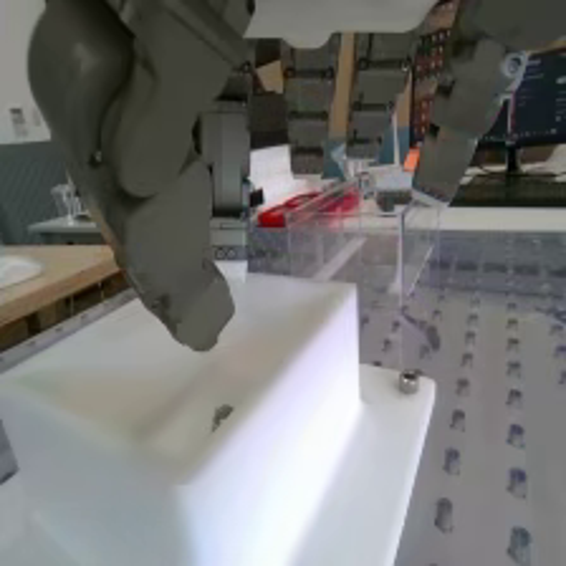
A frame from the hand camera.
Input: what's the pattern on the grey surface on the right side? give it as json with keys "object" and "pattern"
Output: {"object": "grey surface", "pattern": "rows of evenly spaced small spots"}
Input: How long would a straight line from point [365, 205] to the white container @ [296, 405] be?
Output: Approx. 33.6 centimetres.
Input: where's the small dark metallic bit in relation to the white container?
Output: it's inside the white container, down at the bottom.
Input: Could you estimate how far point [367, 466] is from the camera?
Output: Approx. 15.2 centimetres.
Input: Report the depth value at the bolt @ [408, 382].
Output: Approx. 18.6 centimetres.
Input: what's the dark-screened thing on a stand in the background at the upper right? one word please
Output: monitor
